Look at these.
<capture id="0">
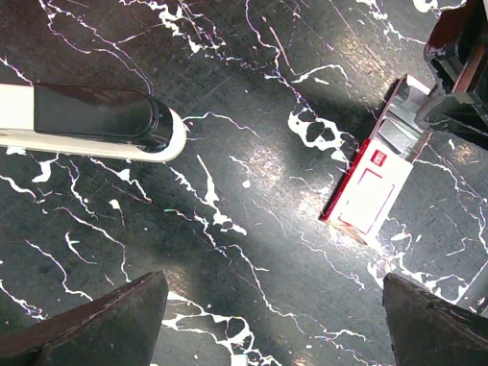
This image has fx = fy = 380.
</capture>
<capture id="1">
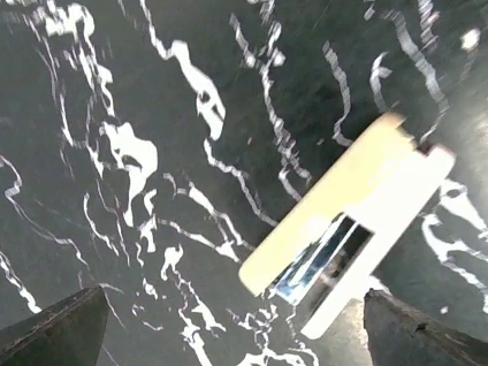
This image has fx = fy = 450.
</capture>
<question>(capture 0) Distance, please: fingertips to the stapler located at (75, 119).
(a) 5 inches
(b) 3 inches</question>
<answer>(a) 5 inches</answer>
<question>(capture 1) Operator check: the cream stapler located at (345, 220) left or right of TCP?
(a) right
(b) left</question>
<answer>(a) right</answer>
